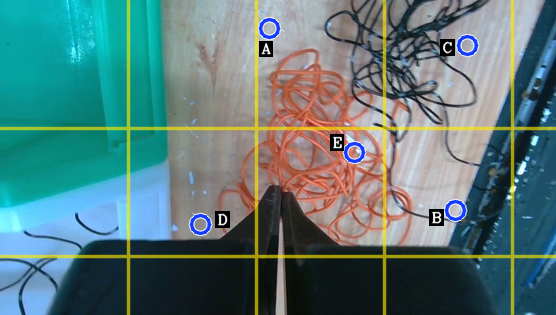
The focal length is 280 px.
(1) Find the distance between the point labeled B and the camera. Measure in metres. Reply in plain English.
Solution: Roughly 0.227m from the viewpoint.
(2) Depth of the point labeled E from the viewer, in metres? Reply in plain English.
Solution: The point labeled E sits about 0.194m away.
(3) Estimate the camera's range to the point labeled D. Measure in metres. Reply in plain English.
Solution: It's 0.198m away.
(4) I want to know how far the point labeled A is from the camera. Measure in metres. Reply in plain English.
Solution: I'd say 0.160m.
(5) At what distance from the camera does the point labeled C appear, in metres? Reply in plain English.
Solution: 0.180m from the camera.
